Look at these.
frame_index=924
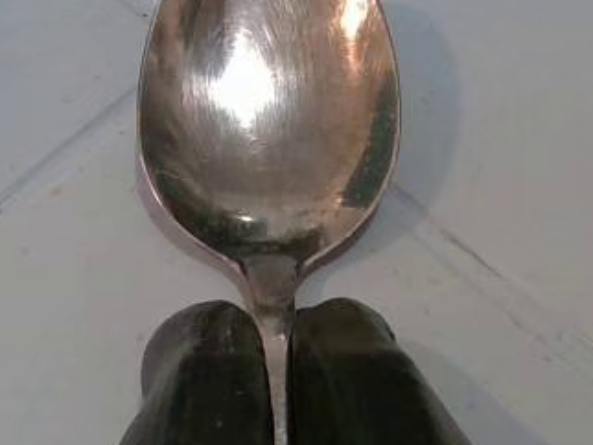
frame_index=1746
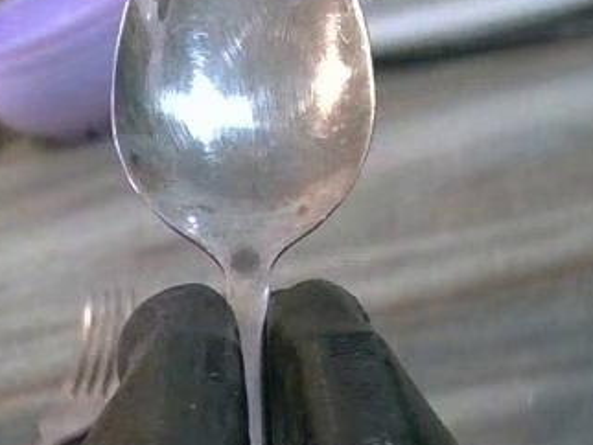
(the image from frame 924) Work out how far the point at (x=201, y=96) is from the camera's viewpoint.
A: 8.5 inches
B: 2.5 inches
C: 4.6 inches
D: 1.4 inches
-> C
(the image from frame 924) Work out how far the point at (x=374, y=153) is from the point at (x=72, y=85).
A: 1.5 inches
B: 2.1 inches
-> B
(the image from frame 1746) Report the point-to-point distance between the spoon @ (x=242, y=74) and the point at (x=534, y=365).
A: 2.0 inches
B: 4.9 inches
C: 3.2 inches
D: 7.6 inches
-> B
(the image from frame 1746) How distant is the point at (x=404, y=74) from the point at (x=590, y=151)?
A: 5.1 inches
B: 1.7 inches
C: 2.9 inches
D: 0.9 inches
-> A
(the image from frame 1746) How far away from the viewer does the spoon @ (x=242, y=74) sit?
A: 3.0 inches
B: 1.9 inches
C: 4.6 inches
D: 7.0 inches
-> C
